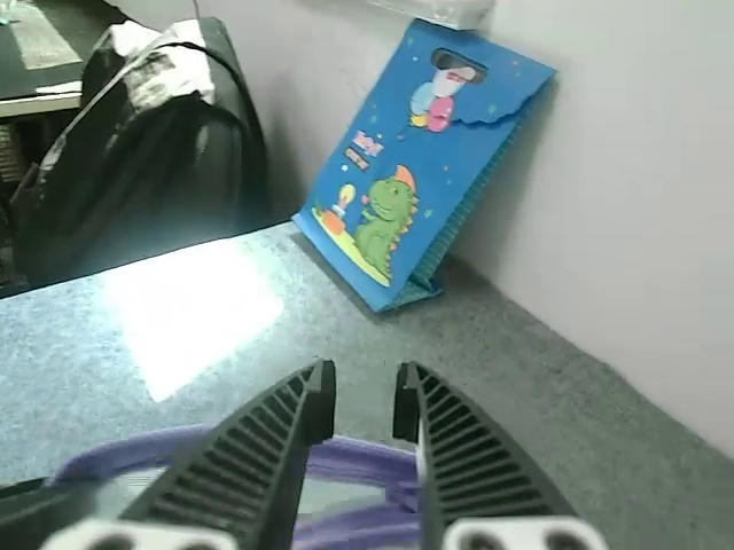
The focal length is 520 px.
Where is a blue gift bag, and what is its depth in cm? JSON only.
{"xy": [424, 160], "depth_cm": 50.2}
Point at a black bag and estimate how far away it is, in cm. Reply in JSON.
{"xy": [139, 138], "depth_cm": 68.7}
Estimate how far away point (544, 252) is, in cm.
50.1
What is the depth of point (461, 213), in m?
0.48
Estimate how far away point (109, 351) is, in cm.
44.8
